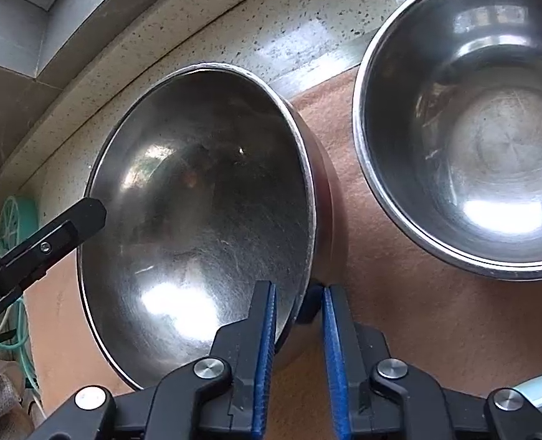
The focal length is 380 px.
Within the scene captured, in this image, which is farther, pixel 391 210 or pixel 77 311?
pixel 77 311

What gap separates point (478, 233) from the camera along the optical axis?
0.130 m

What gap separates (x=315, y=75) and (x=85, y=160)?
0.290 meters

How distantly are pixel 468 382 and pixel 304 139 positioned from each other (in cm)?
12.4

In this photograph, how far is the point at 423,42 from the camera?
0.127 m

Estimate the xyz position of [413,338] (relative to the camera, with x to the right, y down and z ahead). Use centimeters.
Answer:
(6.3, 5.4, 15.8)

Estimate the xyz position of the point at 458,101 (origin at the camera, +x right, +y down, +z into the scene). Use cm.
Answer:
(7.5, -4.7, 13.7)

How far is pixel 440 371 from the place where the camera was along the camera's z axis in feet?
0.489

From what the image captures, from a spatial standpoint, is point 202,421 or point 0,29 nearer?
point 202,421

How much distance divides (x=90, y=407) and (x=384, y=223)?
14.4 cm

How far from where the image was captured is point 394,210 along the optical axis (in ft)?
0.376

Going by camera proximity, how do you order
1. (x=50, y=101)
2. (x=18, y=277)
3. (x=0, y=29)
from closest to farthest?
(x=18, y=277) → (x=0, y=29) → (x=50, y=101)

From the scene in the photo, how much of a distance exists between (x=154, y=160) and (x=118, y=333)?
0.304 ft

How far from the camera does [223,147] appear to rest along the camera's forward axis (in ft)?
0.612

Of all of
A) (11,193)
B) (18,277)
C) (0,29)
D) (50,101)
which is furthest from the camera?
(11,193)

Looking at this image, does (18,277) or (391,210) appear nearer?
(391,210)

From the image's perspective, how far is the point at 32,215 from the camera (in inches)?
18.16

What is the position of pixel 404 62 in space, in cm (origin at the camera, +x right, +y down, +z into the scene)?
(4.9, -5.9, 13.0)

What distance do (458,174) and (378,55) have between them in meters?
0.057

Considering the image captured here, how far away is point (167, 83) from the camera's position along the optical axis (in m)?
0.173

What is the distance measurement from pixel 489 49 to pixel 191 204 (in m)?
0.158

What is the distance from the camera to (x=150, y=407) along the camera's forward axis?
73 mm

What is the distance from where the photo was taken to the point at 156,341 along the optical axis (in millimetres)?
181
